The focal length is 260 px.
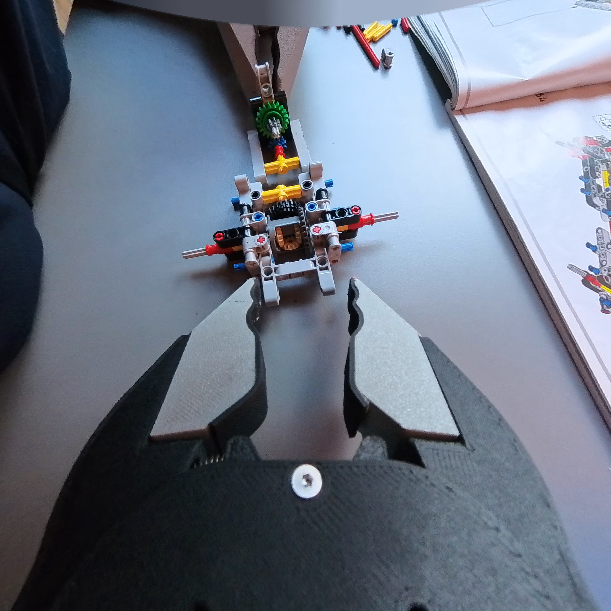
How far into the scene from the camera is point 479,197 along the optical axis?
0.178 meters

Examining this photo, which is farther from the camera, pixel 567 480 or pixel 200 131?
pixel 200 131

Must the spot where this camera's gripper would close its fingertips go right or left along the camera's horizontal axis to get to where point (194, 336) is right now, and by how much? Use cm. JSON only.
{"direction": "left", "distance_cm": 3.9}

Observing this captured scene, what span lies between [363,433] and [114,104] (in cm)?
30.7

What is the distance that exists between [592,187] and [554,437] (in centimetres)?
16.6

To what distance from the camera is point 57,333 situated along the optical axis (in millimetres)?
159

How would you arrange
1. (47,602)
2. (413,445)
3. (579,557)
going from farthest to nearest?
1. (579,557)
2. (413,445)
3. (47,602)

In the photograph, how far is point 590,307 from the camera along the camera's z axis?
0.492 feet

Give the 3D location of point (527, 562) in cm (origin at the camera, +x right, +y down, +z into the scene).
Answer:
(3.5, 4.1, 4.1)

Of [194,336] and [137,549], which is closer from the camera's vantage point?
[137,549]

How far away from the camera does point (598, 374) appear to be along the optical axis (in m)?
0.138

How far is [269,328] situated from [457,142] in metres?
0.197

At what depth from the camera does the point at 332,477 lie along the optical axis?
51mm

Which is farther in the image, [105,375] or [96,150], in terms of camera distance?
[96,150]

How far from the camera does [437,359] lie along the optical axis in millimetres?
83

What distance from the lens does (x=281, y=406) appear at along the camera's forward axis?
0.468 ft

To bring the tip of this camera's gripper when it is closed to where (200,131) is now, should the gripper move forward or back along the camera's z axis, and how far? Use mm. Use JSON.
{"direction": "forward", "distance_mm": 52}

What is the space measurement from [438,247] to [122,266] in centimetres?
21.0

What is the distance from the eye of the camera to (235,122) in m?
0.206

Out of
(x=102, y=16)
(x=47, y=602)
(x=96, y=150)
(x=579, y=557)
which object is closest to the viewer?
(x=47, y=602)

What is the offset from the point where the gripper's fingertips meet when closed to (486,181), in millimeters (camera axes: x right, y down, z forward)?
(128, -73, 27)

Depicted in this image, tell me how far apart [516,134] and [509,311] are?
0.138 metres

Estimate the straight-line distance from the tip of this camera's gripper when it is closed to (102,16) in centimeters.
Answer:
34.7

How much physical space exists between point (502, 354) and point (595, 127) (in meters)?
0.192

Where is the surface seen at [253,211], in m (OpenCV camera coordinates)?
(-0.033, -0.059, 0.161)

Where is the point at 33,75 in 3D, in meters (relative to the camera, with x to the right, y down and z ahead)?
(-0.185, -0.156, 0.174)

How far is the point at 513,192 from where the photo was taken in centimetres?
17.4
